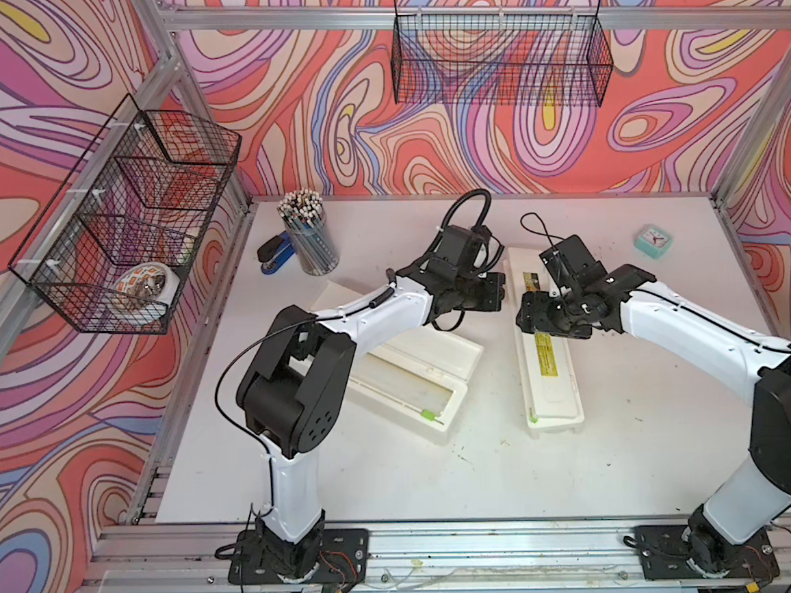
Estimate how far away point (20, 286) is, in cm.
60.7
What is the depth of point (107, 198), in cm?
75.0
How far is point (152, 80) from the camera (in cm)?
89.1
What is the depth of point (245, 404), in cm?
52.3
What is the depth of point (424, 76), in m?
1.03
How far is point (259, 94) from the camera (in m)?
1.05
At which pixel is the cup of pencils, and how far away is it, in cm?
(303, 211), 95.3 cm
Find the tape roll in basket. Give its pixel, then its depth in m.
(146, 281), 0.743 m
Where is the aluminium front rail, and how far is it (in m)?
(508, 581), 0.736 m
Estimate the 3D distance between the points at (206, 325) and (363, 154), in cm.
50.4
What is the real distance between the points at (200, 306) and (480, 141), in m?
0.71
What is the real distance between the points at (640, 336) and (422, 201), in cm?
76.7
